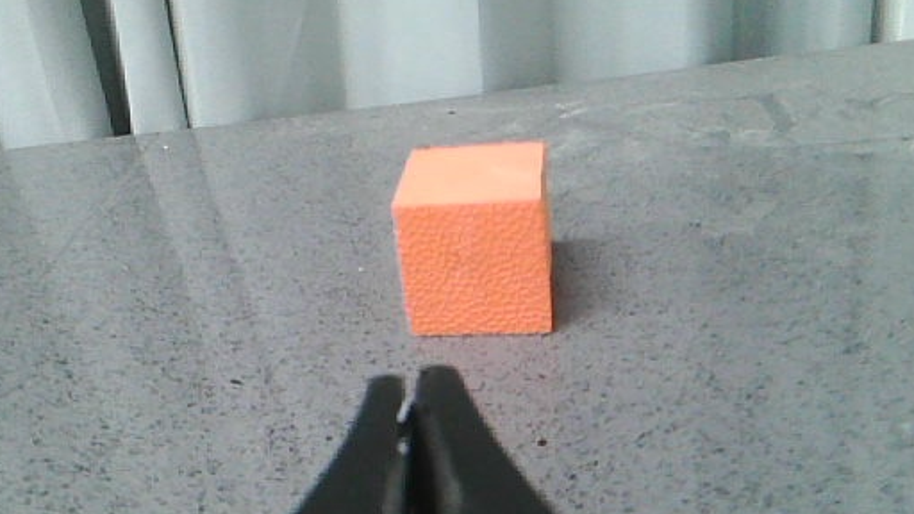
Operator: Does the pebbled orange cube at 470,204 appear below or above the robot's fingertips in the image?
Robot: above
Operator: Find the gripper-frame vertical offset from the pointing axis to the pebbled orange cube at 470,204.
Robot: down: 4.9 cm
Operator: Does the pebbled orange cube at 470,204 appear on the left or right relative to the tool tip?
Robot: right
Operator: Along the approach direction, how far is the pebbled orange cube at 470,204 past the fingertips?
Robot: 21.6 cm
